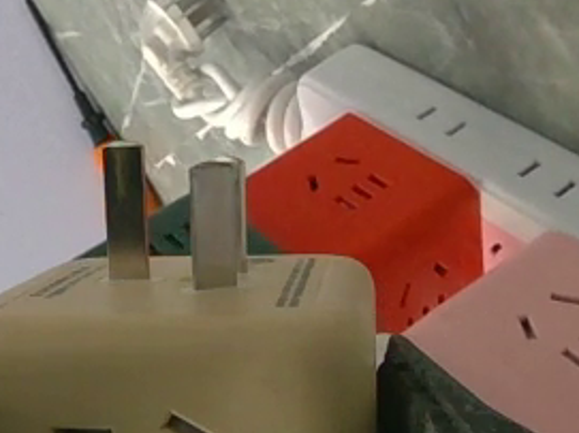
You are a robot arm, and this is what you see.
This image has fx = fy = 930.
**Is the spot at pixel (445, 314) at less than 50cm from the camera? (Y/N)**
Y

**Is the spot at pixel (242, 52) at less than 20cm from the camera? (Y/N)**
N

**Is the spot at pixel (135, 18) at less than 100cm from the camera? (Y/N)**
Y

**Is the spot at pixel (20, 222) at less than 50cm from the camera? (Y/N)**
N

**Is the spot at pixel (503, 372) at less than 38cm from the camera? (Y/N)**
Y

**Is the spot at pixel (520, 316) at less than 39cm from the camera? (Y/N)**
Y

